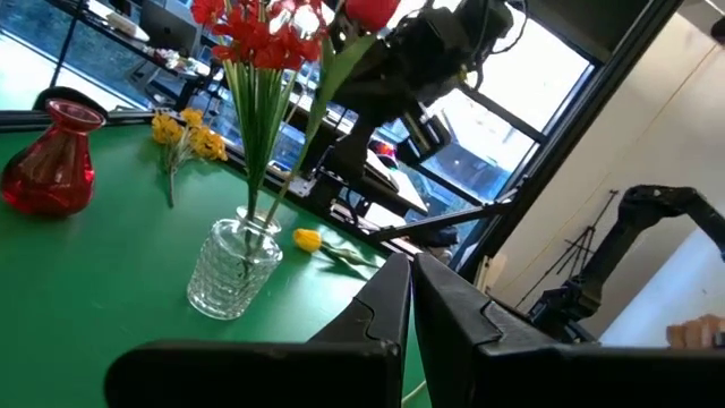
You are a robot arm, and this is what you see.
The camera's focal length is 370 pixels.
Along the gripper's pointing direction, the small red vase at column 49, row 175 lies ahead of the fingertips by 0.225 m.
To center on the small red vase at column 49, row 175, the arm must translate left.
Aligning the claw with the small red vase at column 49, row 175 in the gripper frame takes 0.302 m to the left and 0.030 m down.
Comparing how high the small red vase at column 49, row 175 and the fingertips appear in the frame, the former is higher.
